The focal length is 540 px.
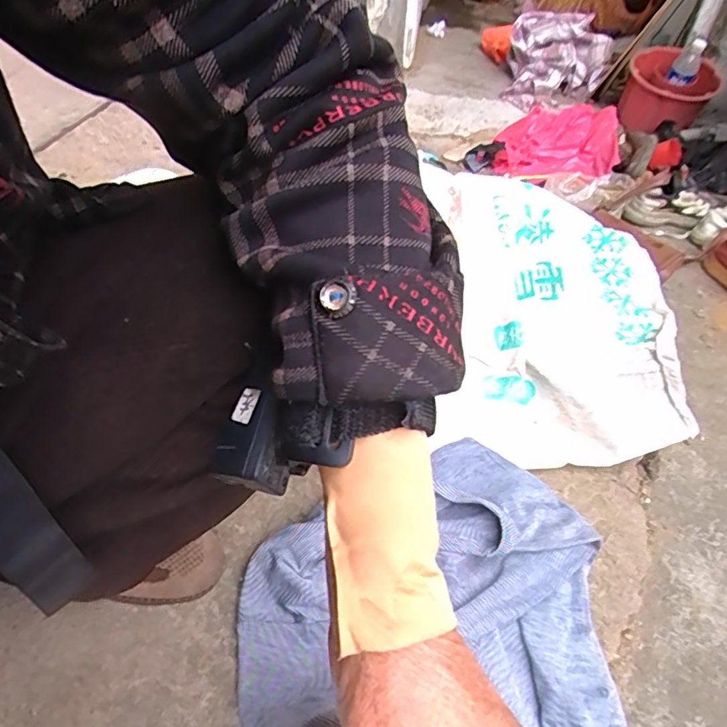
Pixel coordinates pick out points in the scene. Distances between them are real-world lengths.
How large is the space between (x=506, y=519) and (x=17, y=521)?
398 mm

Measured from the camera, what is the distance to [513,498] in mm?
543

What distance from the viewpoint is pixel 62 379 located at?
252 millimetres

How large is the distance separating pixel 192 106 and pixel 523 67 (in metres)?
1.70

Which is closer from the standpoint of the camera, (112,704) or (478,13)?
(112,704)

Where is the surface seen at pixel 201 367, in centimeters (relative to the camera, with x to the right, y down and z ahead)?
(-8.1, 0.2, 26.9)

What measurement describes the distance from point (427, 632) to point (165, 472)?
8.45 inches

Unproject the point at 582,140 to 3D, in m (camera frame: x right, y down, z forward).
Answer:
(0.539, -0.548, 1.319)

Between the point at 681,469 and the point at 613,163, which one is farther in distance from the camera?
the point at 613,163

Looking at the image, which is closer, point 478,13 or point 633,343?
point 633,343

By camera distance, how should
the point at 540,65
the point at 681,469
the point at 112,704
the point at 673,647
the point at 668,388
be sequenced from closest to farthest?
the point at 112,704 < the point at 673,647 < the point at 668,388 < the point at 681,469 < the point at 540,65

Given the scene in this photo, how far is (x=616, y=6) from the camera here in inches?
70.80

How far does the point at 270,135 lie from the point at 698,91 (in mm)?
1553

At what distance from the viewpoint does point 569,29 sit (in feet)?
5.11

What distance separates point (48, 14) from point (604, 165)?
135.2 cm

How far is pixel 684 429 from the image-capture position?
643 mm

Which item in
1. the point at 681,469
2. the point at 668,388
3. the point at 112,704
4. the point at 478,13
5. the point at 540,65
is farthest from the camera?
the point at 478,13

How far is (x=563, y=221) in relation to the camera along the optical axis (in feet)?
2.69

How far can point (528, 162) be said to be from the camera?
1.36 metres

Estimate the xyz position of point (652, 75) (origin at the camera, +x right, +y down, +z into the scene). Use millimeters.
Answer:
(751, -749, 1391)

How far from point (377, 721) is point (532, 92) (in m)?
1.77

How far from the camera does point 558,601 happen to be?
0.50 meters

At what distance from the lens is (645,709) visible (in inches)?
19.92
